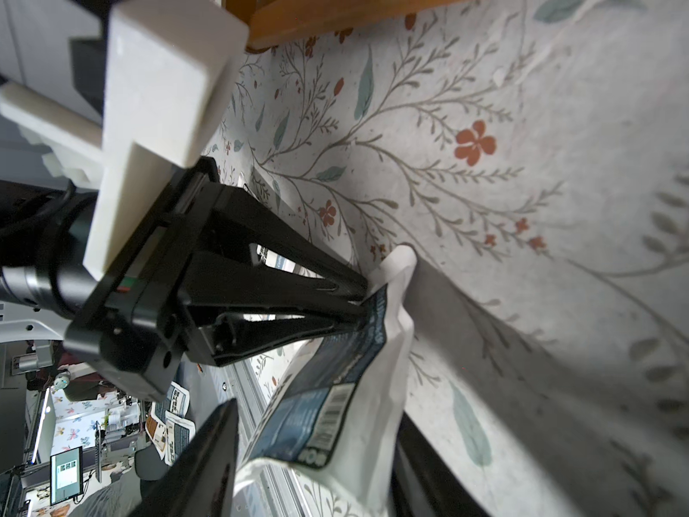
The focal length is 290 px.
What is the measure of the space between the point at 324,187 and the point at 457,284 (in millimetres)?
97

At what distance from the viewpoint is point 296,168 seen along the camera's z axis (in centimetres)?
20.2

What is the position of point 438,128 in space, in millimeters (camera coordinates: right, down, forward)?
(36, -47, 117)

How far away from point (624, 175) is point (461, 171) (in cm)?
4.2

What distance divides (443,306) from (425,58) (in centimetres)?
9.3

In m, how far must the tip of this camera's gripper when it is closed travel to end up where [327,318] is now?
0.037

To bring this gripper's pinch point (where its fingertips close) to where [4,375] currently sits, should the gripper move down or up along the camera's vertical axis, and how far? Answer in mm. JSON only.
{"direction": "down", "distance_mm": 223}

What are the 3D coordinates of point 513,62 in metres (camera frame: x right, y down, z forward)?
(0.052, -0.057, 0.097)

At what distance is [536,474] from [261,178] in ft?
0.784

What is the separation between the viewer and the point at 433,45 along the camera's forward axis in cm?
11.7

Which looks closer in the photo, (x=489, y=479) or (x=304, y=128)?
(x=489, y=479)

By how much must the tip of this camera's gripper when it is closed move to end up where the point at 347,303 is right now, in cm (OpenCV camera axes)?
(1.1, -3.2, 2.8)

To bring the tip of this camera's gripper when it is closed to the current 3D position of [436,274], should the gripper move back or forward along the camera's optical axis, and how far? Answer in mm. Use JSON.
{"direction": "forward", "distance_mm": 24}

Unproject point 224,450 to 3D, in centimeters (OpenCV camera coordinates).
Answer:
(-3.5, 5.1, 8.0)

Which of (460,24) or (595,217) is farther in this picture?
(460,24)

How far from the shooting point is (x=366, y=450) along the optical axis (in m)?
0.079

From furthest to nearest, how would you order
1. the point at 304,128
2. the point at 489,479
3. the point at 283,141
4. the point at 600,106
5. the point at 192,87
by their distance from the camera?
1. the point at 283,141
2. the point at 304,128
3. the point at 489,479
4. the point at 600,106
5. the point at 192,87

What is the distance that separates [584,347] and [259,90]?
26.5cm

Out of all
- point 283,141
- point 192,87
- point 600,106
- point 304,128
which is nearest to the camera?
point 192,87

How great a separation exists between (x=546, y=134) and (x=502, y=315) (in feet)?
0.172

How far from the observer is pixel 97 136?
0.230 feet

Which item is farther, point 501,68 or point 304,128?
point 304,128

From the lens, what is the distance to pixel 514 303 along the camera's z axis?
9.9cm

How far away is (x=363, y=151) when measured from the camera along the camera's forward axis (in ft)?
0.491

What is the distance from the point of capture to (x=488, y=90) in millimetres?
103

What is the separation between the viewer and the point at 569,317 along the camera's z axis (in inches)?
3.49

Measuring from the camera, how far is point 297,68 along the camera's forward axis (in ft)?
0.644
